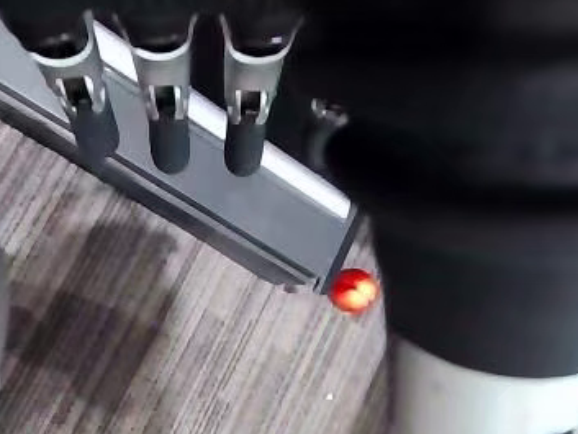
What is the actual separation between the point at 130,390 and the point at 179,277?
149 mm

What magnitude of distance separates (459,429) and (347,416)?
614 millimetres

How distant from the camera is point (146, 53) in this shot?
5.55 inches

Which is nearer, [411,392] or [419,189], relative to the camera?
[419,189]

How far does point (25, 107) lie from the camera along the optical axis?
1.413 feet

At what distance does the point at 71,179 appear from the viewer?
22.16 inches

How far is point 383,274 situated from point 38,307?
0.539 metres

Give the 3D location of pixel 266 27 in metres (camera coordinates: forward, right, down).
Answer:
(0.126, -0.006, -0.045)

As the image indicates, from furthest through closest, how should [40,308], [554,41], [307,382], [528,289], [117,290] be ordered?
[307,382], [117,290], [40,308], [528,289], [554,41]

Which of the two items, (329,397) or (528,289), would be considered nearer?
(528,289)

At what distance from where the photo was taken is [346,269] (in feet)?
2.192

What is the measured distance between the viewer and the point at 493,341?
85mm

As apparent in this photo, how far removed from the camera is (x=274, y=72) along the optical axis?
146mm

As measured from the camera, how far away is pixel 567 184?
67mm

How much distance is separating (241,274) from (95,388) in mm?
227

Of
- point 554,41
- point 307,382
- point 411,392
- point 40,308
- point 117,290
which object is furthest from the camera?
point 307,382

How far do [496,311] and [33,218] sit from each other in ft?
1.838

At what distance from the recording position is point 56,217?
1.804 ft

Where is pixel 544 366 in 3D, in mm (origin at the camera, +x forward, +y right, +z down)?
(86, 42, 25)

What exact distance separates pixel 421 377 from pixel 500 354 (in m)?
0.015

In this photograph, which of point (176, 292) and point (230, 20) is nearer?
point (230, 20)

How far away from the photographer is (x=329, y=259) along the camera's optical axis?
1.794 ft

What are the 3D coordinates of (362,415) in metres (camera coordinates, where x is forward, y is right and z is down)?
(0.673, 0.102, 0.273)
